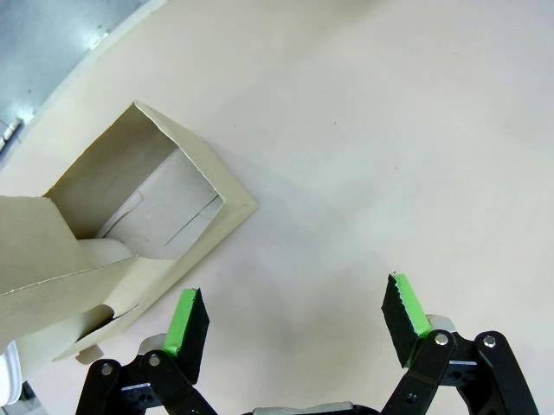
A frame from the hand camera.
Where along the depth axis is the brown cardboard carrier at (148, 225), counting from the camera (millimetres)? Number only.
255
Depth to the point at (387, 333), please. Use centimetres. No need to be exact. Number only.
22
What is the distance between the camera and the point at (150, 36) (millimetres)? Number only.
267
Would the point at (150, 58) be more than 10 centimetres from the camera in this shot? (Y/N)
Y
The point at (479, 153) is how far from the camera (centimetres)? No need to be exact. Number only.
22
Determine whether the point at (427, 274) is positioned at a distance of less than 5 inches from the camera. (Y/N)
N
